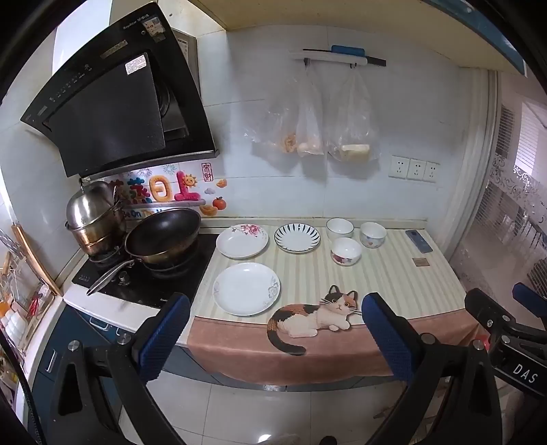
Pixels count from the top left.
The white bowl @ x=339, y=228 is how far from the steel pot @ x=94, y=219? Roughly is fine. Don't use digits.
ninety-two centimetres

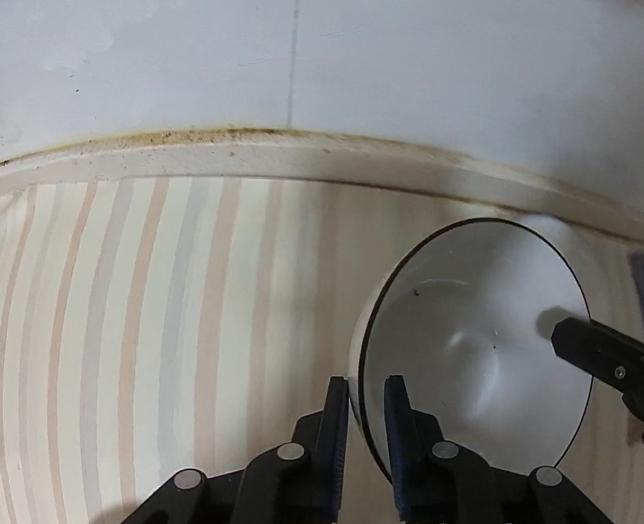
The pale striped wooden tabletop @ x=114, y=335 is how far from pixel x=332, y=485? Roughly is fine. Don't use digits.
twenty centimetres

